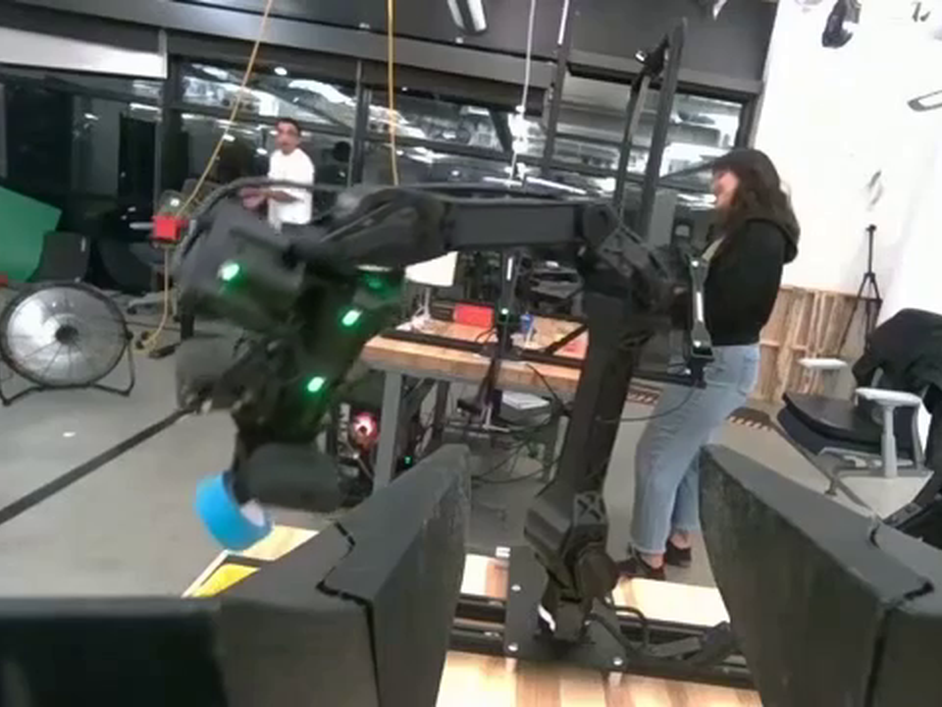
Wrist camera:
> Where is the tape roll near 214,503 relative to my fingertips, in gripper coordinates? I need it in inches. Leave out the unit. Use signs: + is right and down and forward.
[-9.3, 7.7, 11.5]
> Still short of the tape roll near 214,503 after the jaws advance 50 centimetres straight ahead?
no
